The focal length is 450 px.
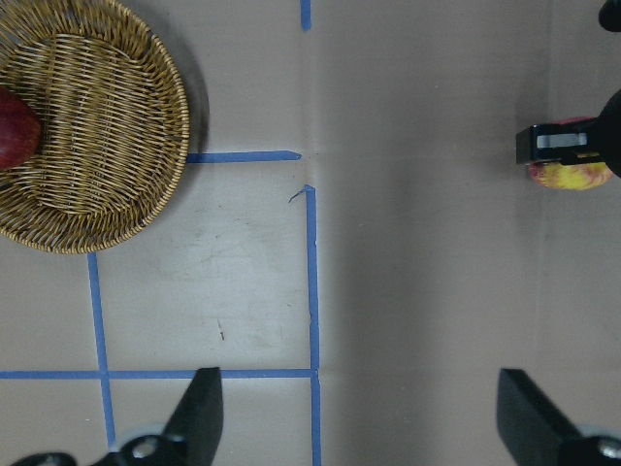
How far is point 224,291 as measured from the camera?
0.486 m

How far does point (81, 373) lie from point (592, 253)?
22.38 inches

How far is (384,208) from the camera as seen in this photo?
0.464 metres

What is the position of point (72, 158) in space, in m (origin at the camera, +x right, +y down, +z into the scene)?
(-0.252, -0.075, 0.462)

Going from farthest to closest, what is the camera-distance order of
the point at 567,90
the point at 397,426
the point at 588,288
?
the point at 397,426 → the point at 588,288 → the point at 567,90

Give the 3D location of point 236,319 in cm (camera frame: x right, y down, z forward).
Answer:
(-8.9, 9.5, 49.1)

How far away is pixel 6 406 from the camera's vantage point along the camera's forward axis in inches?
20.54

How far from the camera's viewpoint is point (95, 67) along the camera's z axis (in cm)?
44.4

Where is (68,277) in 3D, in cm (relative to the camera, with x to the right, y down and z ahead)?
(-27.1, 4.8, 48.9)

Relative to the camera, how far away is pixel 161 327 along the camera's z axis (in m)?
0.496

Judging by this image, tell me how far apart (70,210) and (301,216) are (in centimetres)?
24.1

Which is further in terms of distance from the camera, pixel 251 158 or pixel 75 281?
pixel 75 281

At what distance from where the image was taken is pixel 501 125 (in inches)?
17.48

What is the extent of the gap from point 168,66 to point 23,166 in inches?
7.59

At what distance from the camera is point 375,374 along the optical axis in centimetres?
49.6

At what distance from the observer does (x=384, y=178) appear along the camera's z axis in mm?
458

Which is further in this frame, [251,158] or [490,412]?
[490,412]

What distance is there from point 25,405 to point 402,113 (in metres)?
0.532

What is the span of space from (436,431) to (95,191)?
0.449 metres

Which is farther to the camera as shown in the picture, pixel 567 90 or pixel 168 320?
pixel 168 320

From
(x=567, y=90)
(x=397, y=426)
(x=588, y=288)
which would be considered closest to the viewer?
(x=567, y=90)

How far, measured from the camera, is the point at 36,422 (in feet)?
1.718

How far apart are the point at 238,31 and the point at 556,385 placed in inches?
19.56
